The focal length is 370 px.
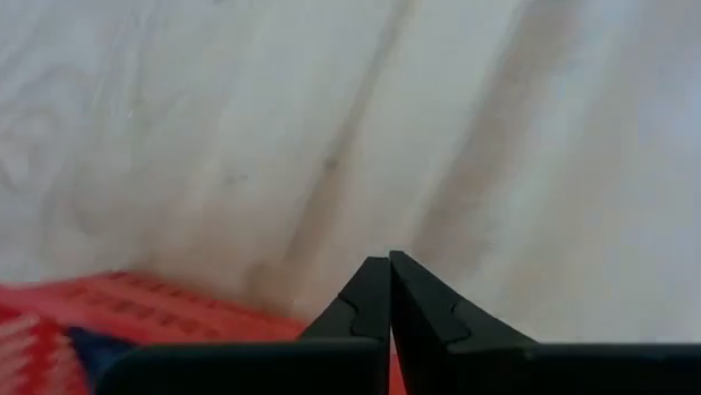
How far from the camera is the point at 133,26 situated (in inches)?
5.65

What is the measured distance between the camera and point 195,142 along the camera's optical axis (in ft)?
0.498

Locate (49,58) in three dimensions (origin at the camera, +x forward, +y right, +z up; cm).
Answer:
(14.2, -11.8, 5.4)

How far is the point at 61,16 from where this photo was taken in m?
0.141

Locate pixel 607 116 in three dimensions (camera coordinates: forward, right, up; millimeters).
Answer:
(166, 117, 37)

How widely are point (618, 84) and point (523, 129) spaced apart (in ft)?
0.160

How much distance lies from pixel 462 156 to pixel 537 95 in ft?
0.140

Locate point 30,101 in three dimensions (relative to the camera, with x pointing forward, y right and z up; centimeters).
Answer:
(14.4, -12.6, 3.8)

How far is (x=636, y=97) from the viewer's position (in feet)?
0.545

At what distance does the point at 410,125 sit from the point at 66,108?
0.459 feet

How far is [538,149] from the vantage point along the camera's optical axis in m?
0.165

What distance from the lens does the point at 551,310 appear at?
178 millimetres

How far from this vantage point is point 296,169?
15.7cm

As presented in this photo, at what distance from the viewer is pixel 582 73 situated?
0.162 meters

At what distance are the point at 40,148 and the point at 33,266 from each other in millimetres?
50

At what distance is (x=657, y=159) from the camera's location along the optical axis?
171 millimetres

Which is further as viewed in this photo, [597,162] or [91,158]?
[597,162]

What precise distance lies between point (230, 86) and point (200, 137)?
2.5cm

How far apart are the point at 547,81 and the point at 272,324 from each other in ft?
0.521
